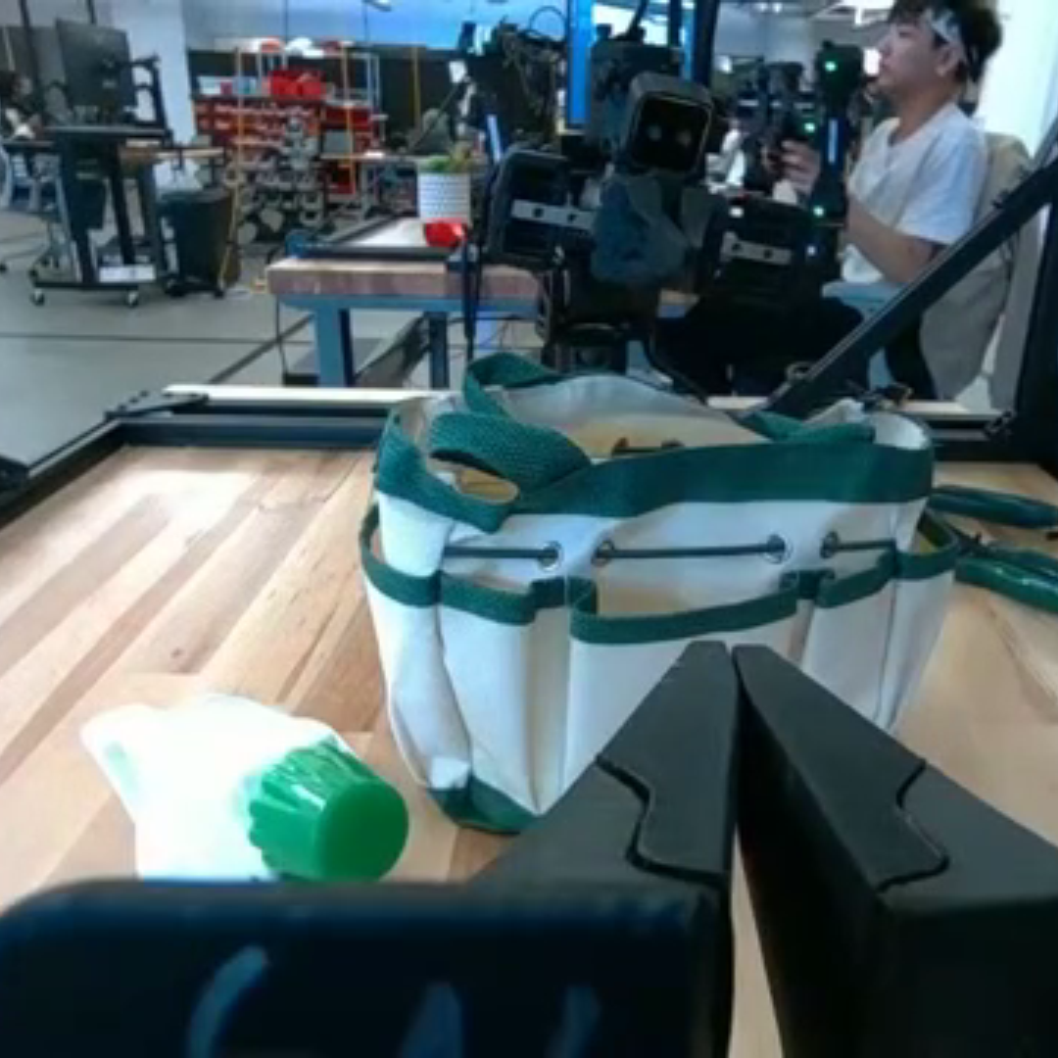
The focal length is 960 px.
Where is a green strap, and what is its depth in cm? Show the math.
Pixel: (524, 454)
Edges: (430, 425), (572, 472)
Size in the image = sqrt((572 - 430)^2 + (472 - 425)^2) = 150 px
True size ≈ 4.5 cm
Distance = focal length * true size / size in the image = 960 * 4.5 / 150 = 28.8 cm
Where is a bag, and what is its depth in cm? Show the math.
Pixel: (609, 524)
Edges: (375, 624), (930, 492)
Size in the image = sqrt((930 - 375)^2 + (624 - 492)^2) = 570 px
True size ≈ 19.7 cm
Distance = focal length * true size / size in the image = 960 * 19.7 / 570 = 33.2 cm
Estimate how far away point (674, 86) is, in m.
0.552
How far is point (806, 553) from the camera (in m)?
0.325
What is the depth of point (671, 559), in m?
0.315
